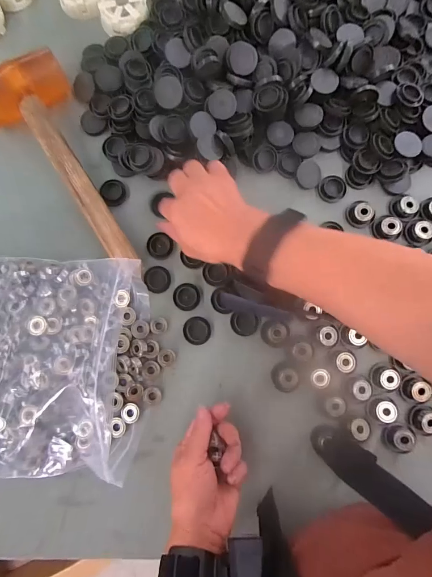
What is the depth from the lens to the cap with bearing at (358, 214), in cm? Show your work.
Edges: (344, 214), (375, 214)
Physical size across the line of sight ≈ 3.6 cm
Size in pixels = 375 - 344 = 31 px
Focal length ≈ 330 px
Depth = focal length × physical size / size in pixels = 330 × 3.6 / 31 = 38.3 cm
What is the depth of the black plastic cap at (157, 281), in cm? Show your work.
Edges: (157, 265), (157, 294)
Physical size across the line of sight ≈ 3.3 cm
Size in pixels = 294 - 265 = 29 px
Depth = focal length × physical size / size in pixels = 330 × 3.3 / 29 = 37.6 cm
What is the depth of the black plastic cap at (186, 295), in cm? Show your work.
Edges: (172, 297), (201, 297)
Physical size across the line of sight ≈ 3.4 cm
Size in pixels = 201 - 172 = 29 px
Depth = focal length × physical size / size in pixels = 330 × 3.4 / 29 = 38.7 cm
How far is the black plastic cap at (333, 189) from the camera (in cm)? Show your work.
Edges: (317, 189), (347, 189)
Physical size across the line of sight ≈ 3.7 cm
Size in pixels = 347 - 317 = 30 px
Depth = focal length × physical size / size in pixels = 330 × 3.7 / 30 = 40.7 cm
